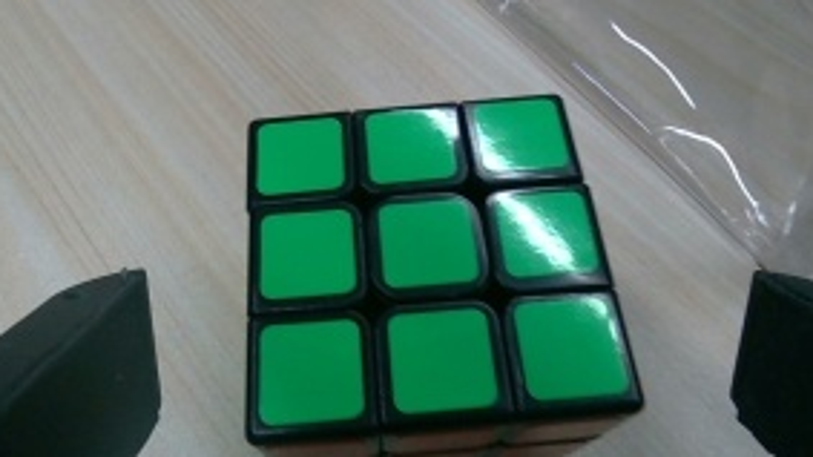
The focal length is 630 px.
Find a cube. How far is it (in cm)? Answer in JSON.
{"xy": [438, 354], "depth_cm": 9.0}
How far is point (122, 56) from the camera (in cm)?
19.2
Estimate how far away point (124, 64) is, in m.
0.19
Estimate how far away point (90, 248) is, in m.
0.16
